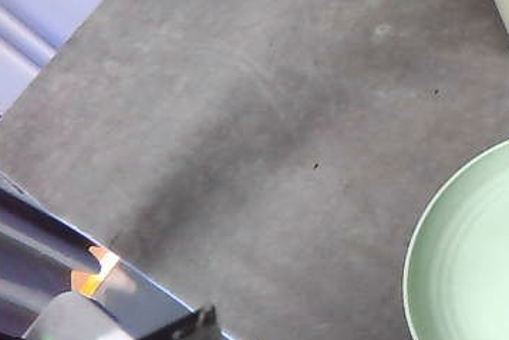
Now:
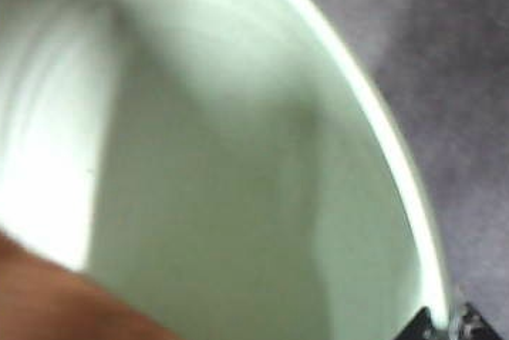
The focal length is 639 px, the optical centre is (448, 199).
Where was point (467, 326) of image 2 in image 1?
on the gripper
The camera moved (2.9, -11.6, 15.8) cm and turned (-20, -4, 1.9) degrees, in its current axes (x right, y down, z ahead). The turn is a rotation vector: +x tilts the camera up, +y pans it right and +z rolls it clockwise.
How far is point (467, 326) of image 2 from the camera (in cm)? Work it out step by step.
In image 1: it moves with the camera, so can't triangulate
Estimated depth ≈ 11.8 cm
